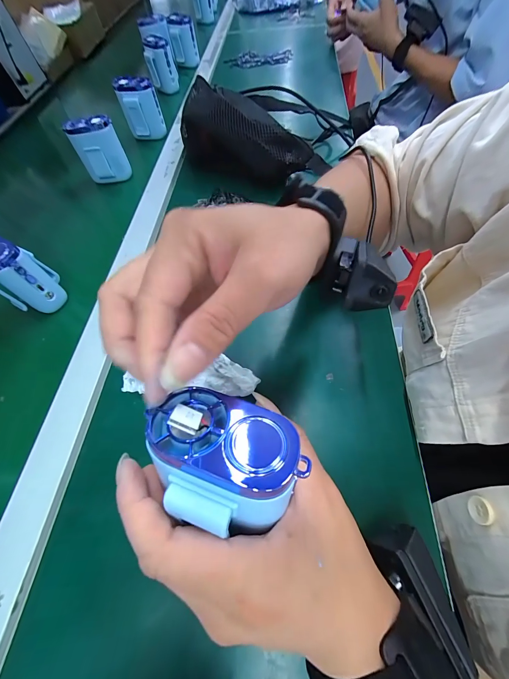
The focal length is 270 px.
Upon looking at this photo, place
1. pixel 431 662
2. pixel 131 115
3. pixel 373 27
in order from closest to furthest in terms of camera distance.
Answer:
pixel 431 662, pixel 131 115, pixel 373 27

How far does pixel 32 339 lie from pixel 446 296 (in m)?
0.45

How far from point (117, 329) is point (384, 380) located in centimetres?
23.0

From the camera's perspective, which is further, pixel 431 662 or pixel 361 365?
pixel 361 365

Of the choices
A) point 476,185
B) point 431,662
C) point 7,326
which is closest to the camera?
point 431,662

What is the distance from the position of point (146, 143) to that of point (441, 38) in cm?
64.7

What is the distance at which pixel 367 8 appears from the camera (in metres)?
0.58

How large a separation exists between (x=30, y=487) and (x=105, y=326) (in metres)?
0.22

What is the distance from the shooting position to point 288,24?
0.82m

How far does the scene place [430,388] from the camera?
0.20 metres

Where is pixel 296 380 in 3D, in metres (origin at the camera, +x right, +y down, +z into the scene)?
(0.042, 0.040, 0.269)

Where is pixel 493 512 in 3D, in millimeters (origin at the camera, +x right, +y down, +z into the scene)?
(139, 100, 157)

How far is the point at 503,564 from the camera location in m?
0.15

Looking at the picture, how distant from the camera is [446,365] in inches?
7.48

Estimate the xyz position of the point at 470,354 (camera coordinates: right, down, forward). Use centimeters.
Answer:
(13.8, 1.0, 17.3)

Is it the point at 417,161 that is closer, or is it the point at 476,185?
the point at 476,185

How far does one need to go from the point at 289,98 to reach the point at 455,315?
488 mm

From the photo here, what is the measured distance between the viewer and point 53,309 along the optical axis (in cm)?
33.4

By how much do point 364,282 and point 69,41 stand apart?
1125 millimetres

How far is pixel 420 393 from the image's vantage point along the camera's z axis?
21.3 centimetres

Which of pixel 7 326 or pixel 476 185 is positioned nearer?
pixel 476 185

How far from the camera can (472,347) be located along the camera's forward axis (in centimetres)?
17.2

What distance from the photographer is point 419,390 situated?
21.4 cm
